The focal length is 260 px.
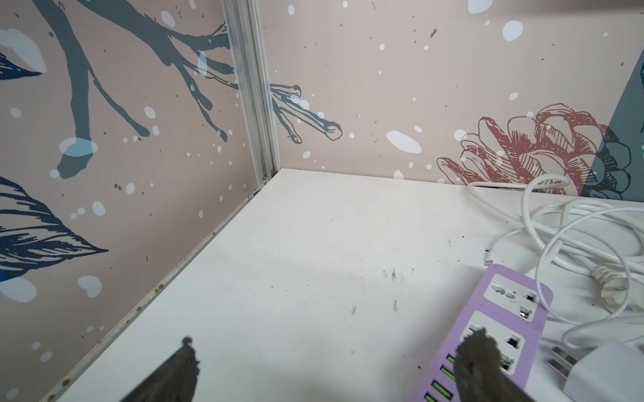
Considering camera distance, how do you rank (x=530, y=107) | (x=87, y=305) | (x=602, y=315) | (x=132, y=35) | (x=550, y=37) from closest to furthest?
(x=602, y=315) < (x=87, y=305) < (x=132, y=35) < (x=550, y=37) < (x=530, y=107)

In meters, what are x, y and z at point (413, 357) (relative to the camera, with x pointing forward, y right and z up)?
(0.207, 0.073, -0.118)

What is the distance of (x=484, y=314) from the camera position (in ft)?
0.67

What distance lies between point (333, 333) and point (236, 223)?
21.3cm

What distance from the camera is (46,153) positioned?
0.23 metres

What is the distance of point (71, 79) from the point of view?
0.798 feet

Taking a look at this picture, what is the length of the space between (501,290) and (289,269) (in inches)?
8.08

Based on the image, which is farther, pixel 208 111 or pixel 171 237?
pixel 208 111

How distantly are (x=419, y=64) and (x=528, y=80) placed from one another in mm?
156

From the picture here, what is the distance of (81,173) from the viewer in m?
0.26

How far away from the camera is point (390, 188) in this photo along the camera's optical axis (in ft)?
1.40

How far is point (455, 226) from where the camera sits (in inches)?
13.35

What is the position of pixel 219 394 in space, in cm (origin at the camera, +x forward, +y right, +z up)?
(19.2, -7.7, -13.6)

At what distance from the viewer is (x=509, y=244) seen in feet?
1.01

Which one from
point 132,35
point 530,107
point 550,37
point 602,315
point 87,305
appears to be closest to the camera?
point 602,315

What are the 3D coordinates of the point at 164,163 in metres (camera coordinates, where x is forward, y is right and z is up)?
(0.342, -0.207, 0.046)

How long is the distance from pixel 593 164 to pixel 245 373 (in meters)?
0.54

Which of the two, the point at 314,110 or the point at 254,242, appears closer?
the point at 254,242

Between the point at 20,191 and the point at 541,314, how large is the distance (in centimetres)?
43.3

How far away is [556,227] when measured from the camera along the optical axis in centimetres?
32.4

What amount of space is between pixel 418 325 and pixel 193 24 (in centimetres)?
44.8

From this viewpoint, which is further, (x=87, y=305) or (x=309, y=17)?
(x=309, y=17)

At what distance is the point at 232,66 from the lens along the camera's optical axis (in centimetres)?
44.8
